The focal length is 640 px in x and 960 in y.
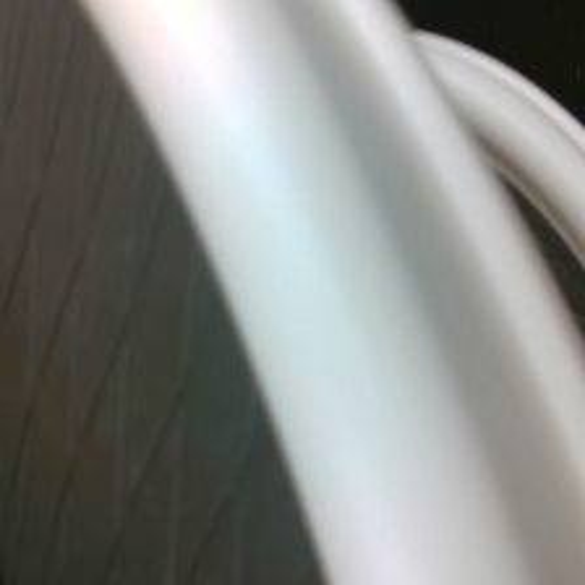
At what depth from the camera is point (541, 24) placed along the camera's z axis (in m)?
0.21

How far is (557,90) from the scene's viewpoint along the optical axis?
0.697 feet

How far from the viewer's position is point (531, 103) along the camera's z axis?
198 mm

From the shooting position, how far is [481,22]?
22.6cm

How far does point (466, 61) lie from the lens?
0.673 feet

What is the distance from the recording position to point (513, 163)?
0.20m

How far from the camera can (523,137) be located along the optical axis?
19.6 cm

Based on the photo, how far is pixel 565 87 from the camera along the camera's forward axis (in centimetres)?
21.2

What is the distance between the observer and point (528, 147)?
0.20m
